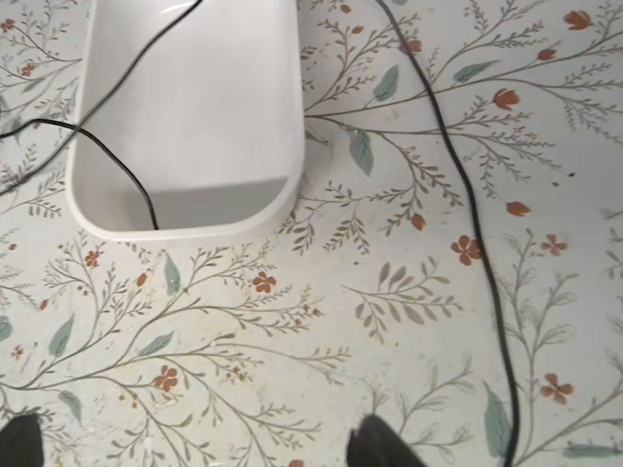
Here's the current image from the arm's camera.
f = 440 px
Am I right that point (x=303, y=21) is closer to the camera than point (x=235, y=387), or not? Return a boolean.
False
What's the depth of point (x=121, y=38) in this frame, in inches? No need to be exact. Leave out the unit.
14
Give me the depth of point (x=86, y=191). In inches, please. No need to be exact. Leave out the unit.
11
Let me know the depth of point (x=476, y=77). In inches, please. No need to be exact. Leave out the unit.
14
